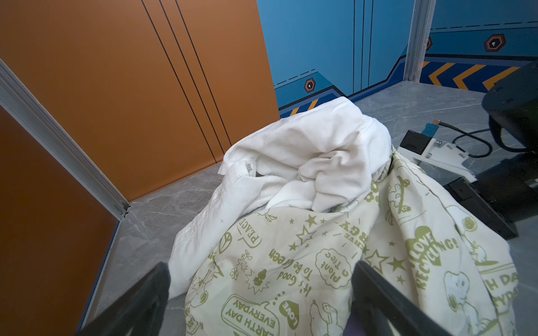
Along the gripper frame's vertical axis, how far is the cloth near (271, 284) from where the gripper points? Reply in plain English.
The gripper's vertical error to the cloth near (271, 284), expressed in its own frame, is 11.0 cm down.

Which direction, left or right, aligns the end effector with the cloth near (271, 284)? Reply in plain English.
Measured against the claw, the cloth near (271, 284) lies right.

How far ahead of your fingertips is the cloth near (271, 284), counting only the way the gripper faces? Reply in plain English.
The fingertips would draw level with the cloth near (271, 284) after a forward move of 6.6 cm.

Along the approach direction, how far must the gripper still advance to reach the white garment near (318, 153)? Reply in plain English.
Looking down the gripper's axis, the fingertips are behind the white garment near (318, 153) by 16.8 cm.

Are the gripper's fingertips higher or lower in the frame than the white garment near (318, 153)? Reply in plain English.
In the frame, the gripper's fingertips appear lower than the white garment near (318, 153).

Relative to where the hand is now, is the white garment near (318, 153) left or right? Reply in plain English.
With the gripper as reference, the white garment near (318, 153) sits to the right.

